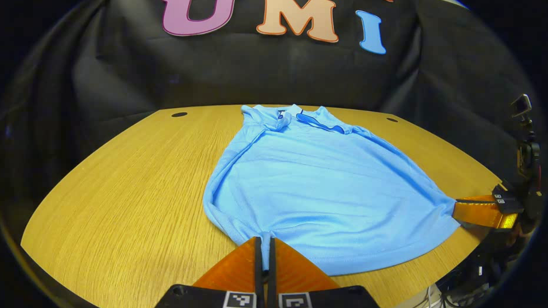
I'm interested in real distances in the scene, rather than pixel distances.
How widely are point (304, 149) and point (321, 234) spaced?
19.9cm

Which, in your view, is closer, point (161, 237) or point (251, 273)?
point (251, 273)

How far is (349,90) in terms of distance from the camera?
0.730 meters

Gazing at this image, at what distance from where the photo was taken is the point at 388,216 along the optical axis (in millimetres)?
180

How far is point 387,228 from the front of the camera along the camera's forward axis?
6.40 inches

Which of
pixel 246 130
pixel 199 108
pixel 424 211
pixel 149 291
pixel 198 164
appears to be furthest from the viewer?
pixel 199 108

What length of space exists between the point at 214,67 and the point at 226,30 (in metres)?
0.177

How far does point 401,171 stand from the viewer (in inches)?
10.53

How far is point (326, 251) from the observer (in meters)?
0.142

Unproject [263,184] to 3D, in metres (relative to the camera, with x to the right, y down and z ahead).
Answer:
(-0.013, 0.044, 0.231)

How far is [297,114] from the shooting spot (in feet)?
1.641

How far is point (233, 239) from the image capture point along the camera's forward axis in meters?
0.148

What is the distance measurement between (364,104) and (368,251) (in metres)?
0.802

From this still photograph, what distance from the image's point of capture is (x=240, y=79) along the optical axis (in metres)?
0.651

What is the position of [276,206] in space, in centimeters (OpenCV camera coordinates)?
(0.3, 6.4, 19.4)

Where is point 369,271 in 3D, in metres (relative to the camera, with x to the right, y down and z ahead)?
(0.089, 0.117, 0.122)

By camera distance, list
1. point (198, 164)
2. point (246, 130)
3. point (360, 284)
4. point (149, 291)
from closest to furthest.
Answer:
1. point (149, 291)
2. point (360, 284)
3. point (198, 164)
4. point (246, 130)

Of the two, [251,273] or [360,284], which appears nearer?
[251,273]

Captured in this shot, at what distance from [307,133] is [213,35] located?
0.550m

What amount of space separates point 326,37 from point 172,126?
0.678 meters

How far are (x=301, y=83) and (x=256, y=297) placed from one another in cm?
75.2

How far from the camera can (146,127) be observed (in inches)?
17.44

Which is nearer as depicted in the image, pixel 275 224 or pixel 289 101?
pixel 275 224
